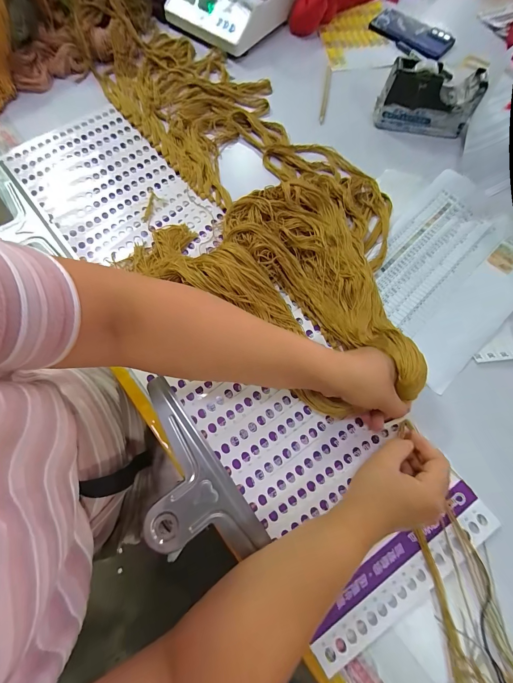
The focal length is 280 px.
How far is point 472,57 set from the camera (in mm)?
560

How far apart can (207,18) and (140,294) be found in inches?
25.45

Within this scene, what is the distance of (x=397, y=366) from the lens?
30.0cm

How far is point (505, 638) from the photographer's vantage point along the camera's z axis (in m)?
0.292

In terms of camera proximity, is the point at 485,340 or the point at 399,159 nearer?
the point at 485,340

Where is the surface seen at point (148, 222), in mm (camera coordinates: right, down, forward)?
(-164, -181, 432)

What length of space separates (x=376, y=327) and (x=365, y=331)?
15 mm

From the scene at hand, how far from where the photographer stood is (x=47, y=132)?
0.481 meters

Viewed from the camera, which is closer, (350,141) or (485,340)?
(485,340)

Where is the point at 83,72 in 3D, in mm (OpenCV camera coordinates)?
(-325, -507, 534)

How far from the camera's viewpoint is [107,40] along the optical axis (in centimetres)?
51.9

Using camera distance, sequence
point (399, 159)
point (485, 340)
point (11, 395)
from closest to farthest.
point (11, 395) < point (485, 340) < point (399, 159)

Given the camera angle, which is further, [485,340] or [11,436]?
[485,340]

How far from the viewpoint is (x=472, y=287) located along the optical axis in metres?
0.404

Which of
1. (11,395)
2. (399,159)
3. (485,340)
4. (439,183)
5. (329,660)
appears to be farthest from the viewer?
(399,159)

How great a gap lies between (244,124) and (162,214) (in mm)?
226

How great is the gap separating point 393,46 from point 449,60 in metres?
0.111

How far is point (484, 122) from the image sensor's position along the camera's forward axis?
19.34 inches

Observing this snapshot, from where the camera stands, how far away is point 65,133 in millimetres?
483

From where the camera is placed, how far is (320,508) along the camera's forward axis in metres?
0.324

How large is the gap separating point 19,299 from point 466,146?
0.649 metres

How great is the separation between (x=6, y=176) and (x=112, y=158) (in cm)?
16.4

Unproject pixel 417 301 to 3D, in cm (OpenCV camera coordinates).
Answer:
(22.8, -5.6, 40.4)
